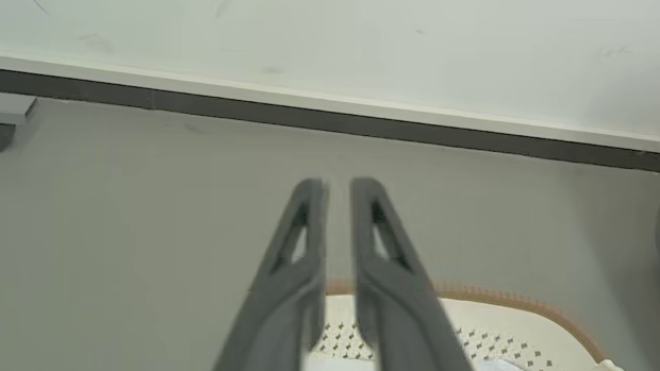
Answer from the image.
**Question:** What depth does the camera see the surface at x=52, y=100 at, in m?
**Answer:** approximately 0.798 m

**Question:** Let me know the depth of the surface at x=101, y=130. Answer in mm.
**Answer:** approximately 769 mm

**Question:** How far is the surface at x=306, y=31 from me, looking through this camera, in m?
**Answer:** approximately 0.728 m

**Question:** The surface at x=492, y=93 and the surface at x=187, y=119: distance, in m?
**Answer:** approximately 0.479 m

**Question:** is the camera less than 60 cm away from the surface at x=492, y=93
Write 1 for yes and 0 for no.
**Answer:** 0

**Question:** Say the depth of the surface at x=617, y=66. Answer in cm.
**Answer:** approximately 76.6 cm

